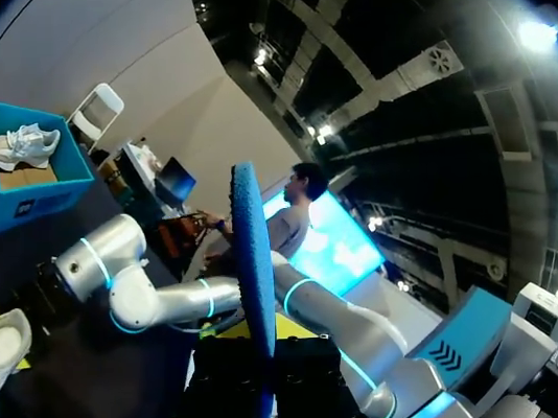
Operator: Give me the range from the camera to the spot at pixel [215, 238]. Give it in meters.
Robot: 2.175 meters
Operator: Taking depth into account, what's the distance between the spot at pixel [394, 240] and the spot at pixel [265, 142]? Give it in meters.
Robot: 5.635 meters
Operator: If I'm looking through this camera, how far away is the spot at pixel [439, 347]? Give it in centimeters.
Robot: 131.7 centimeters
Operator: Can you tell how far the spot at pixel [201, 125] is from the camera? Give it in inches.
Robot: 87.0 inches
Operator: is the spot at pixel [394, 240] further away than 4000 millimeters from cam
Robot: Yes
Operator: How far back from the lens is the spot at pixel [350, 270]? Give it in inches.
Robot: 61.4 inches
